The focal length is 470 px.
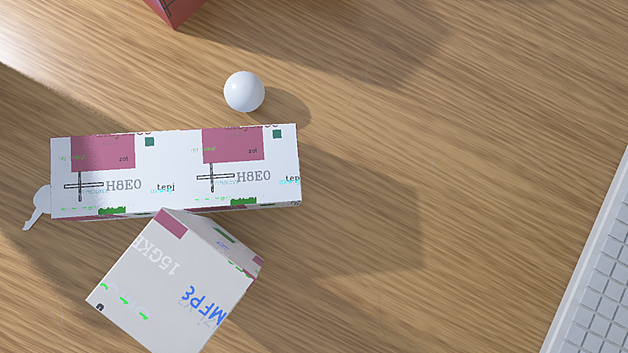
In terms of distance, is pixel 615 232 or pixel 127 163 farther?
pixel 615 232

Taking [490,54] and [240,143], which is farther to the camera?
[490,54]

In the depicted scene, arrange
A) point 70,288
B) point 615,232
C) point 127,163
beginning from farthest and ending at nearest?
point 615,232, point 70,288, point 127,163

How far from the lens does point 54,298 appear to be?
0.444m

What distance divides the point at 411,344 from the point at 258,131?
0.845 feet

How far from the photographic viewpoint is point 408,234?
18.82 inches

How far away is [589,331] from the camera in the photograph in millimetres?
466

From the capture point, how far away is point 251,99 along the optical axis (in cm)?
44.7

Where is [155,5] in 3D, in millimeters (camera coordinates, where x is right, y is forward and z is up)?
(-152, 453, 164)

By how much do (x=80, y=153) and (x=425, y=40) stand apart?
358 mm

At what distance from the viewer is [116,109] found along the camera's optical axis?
1.542 feet

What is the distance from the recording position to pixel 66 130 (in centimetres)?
46.4

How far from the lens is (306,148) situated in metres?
0.480

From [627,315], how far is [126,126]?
53.3 cm

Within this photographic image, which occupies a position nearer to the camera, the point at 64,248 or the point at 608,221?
the point at 64,248

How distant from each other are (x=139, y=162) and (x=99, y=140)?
1.51 inches

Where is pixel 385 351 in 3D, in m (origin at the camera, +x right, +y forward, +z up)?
(0.071, 0.462, -0.172)

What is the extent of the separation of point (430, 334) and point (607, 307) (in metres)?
0.178

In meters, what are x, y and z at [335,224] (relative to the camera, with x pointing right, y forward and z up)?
(0.022, 0.473, -0.048)

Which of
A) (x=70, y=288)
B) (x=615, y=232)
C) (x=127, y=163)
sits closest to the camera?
(x=127, y=163)

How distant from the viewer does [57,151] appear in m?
0.391

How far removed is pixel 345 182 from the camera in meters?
0.479

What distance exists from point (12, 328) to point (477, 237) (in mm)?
458
